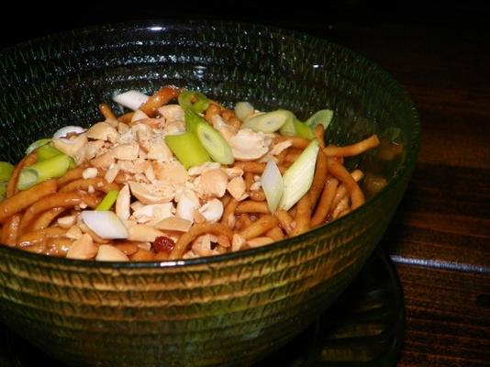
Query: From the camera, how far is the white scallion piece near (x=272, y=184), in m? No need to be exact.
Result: About 0.37 meters from the camera.
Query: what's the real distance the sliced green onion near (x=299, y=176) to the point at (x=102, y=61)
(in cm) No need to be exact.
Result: Straight line: 12 centimeters.
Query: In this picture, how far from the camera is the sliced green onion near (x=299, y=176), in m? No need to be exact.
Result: It's roughly 0.37 meters from the lens.
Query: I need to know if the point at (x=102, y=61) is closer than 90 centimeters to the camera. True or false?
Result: true
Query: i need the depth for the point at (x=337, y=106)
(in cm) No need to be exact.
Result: The point at (x=337, y=106) sits about 42 centimeters away.
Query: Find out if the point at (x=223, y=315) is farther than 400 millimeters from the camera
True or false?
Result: false
